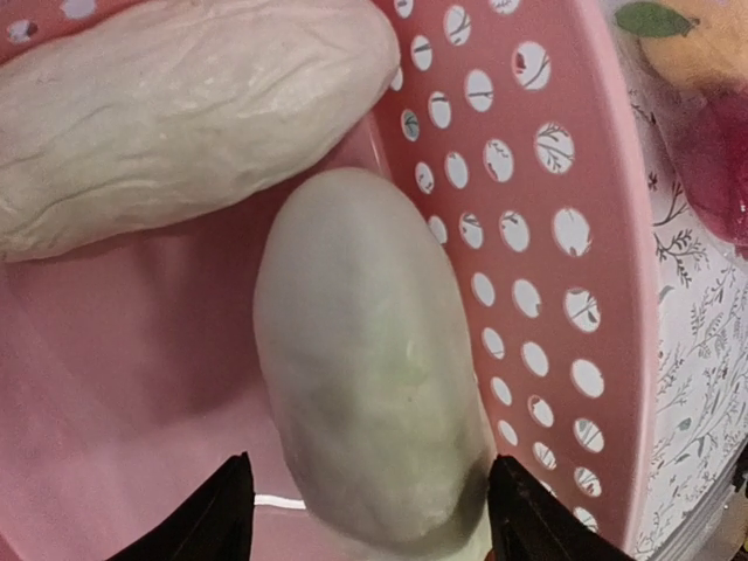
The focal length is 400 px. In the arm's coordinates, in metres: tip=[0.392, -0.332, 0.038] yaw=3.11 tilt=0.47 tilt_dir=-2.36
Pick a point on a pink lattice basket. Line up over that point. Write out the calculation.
Pink lattice basket: at (503, 127)
Going straight down, the gripper lands at: (371, 477)
Offset right in the image ~ 0.018 m
Offset up in the image ~ 0.082 m
Image right, in the arm's axes = (cos(yaw), sin(yaw)) = (cos(3.11), sin(3.11)) = (-1.000, 0.032)
Image up, in the arm's axes = (-sin(yaw), cos(yaw)) = (-0.032, -1.000)
Move = offset right * image right + offset up * image up = 0.018 * (-1.000, 0.032) + 0.082 * (-0.032, -1.000) = (-0.021, -0.081) m
Goal = tip + move = (0.392, -0.332) + (-0.021, -0.081) = (0.371, -0.413) m
Distance to move = sqrt((-0.021)**2 + (-0.081)**2) = 0.084 m
Lined up before moving (within 0.02 m)? 0.084 >= 0.02, so no
